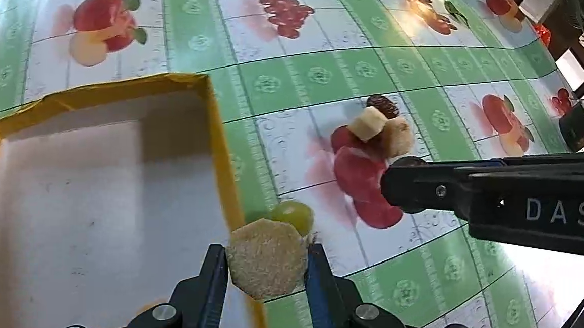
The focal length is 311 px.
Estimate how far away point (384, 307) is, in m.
0.19
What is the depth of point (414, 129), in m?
0.25
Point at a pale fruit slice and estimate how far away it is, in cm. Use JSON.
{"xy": [268, 262], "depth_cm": 11.3}
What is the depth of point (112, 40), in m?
0.25
